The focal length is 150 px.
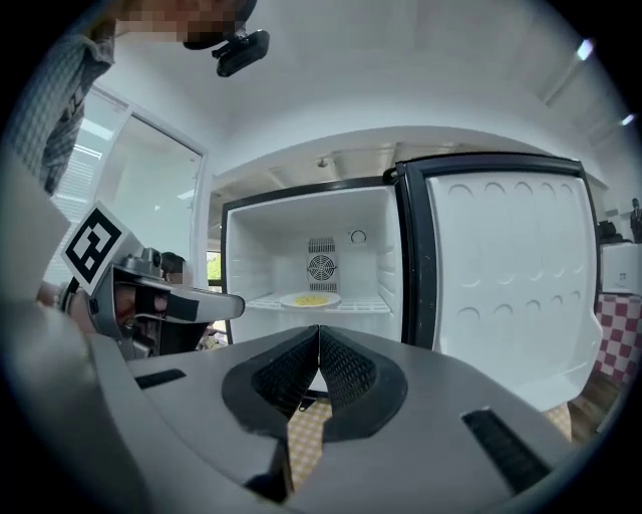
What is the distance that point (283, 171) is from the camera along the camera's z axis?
3.085m

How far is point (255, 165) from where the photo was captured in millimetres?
1340

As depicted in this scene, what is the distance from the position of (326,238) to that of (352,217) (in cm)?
12.8

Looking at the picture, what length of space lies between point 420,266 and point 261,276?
0.420 m

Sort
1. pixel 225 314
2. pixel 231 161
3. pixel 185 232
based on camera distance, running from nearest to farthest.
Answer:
pixel 225 314, pixel 185 232, pixel 231 161

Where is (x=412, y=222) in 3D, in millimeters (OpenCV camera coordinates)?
(133, -44, 199)

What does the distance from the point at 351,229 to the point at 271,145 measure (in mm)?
1345

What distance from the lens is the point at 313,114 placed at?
114.9 centimetres

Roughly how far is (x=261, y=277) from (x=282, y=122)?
161.7cm

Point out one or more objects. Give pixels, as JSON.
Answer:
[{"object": "fridge door", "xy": [502, 281]}]

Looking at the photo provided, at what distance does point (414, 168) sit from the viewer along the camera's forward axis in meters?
0.190

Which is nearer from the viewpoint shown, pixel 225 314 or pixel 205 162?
pixel 225 314

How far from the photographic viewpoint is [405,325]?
0.733ft

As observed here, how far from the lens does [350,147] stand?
3.913 ft

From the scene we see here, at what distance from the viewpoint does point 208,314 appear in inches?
4.36

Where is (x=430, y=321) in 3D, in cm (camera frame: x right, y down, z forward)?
(15.1, 9.5, 17.1)

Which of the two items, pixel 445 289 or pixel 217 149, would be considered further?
pixel 217 149

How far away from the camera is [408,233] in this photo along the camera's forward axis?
0.676ft
